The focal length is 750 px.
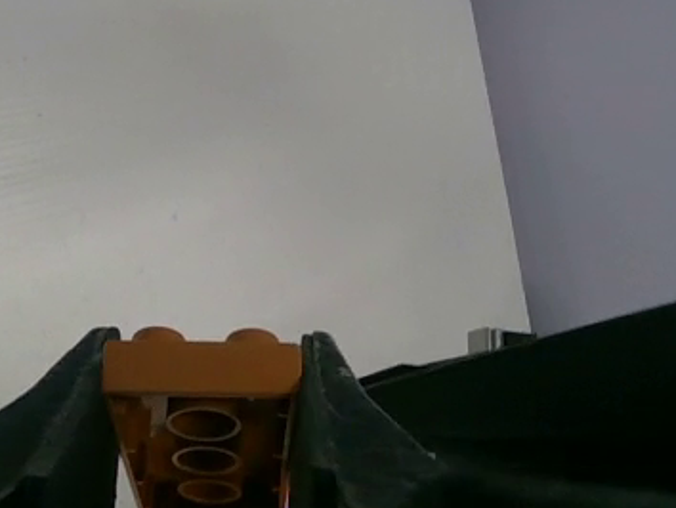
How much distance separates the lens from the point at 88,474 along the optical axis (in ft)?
0.356

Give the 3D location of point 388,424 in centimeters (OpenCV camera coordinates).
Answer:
(0.6, 2.2, 9.9)

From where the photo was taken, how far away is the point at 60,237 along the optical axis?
1.078 ft

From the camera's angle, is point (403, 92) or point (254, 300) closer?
point (254, 300)

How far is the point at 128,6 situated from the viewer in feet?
1.202

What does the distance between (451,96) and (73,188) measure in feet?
1.244

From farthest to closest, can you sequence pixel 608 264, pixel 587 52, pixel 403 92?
1. pixel 608 264
2. pixel 587 52
3. pixel 403 92

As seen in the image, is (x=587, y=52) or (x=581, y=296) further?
(x=581, y=296)

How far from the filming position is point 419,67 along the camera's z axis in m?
0.593

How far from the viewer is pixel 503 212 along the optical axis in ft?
2.303

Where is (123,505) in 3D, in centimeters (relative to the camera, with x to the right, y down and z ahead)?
(-10.5, 12.3, 35.3)

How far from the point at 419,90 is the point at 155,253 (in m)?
0.294

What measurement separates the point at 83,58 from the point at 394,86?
274mm

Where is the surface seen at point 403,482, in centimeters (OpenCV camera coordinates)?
(0.7, 2.4, 7.9)

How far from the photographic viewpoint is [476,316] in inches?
25.65

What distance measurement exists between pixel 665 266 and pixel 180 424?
0.647 meters

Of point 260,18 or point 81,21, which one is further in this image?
point 260,18

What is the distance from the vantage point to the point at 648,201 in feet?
2.253

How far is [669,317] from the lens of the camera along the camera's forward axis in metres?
0.130

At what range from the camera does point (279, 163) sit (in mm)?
456

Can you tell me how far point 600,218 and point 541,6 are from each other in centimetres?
19.4

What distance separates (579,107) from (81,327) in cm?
51.0

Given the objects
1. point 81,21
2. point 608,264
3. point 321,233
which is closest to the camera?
point 81,21
